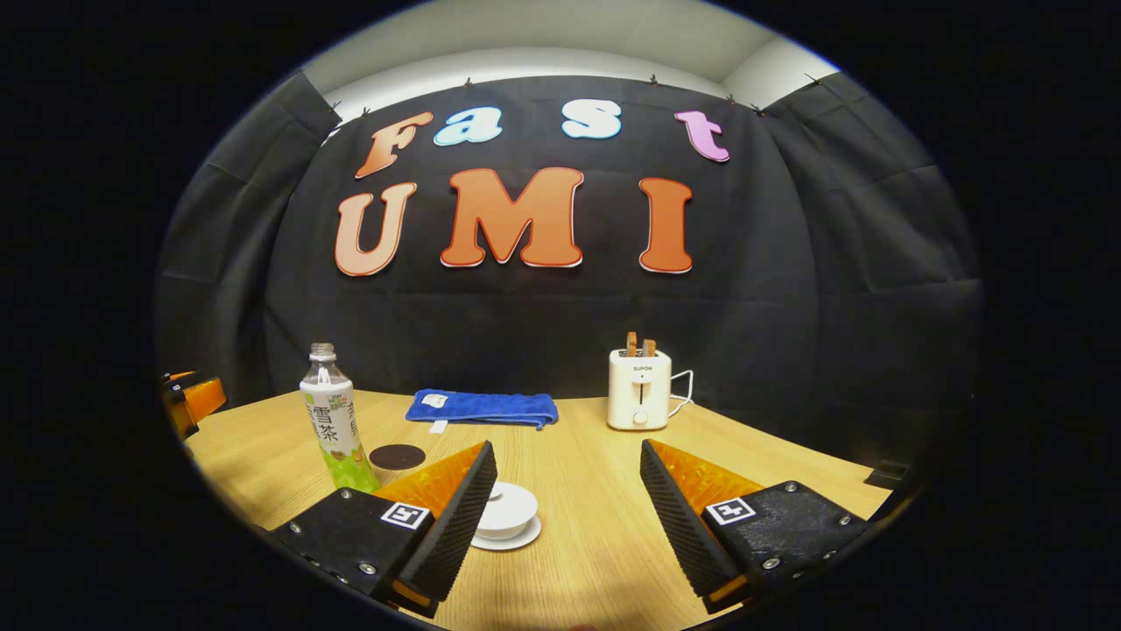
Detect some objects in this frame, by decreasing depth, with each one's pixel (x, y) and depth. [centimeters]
- orange letter: [665, 252]; 72.4 cm
- pink letter: [701, 131]; 71.0 cm
- light blue letter: [592, 118]; 68.8 cm
- orange letter: [546, 202]; 67.1 cm
- light blue letter: [479, 124]; 66.6 cm
- orange letter: [351, 260]; 63.9 cm
- blue towel: [538, 410]; 57.9 cm
- white toaster: [639, 393]; 48.9 cm
- dark round coaster: [397, 457]; 33.1 cm
- white lidded bowl: [510, 508]; 17.6 cm

